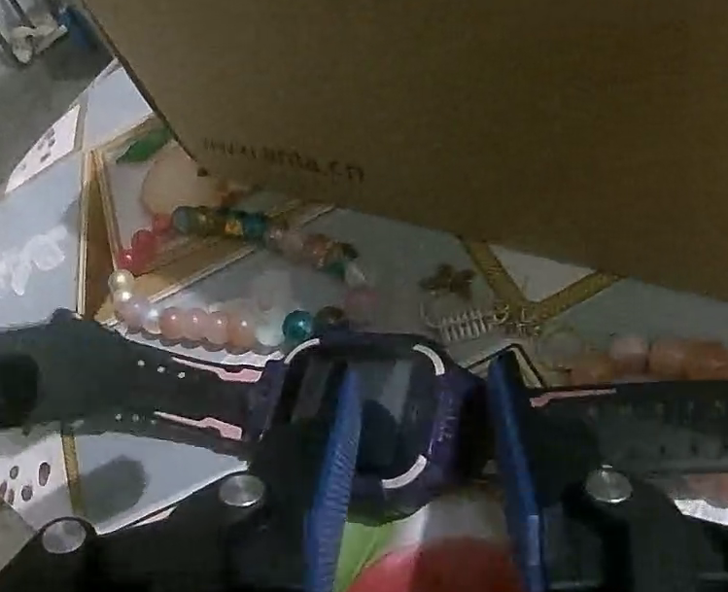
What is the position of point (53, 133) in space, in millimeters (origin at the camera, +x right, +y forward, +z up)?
(-178, 298, 87)

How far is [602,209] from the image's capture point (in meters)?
0.12

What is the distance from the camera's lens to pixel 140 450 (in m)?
0.15

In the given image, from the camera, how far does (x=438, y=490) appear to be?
0.12 meters

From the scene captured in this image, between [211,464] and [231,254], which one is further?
[231,254]

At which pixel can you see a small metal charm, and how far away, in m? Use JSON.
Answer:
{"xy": [468, 321], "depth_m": 0.142}

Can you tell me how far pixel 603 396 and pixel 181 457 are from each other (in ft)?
0.34

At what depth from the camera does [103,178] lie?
0.804ft

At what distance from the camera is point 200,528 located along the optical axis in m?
0.08

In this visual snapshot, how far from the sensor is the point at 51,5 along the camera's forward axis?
6.845 ft

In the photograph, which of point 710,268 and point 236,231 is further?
point 236,231

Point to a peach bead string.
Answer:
[669,367]

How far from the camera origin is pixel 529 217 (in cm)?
13.6

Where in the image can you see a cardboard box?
[620,56]

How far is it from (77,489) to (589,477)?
142 mm

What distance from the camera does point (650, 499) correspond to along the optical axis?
75 millimetres

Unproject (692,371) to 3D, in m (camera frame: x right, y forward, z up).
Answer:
(0.070, 0.114, -0.018)

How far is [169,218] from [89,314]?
0.05 metres

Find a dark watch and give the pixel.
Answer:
(396, 406)

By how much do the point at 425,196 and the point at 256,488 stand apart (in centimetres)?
9.3

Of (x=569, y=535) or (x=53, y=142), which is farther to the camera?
(x=53, y=142)
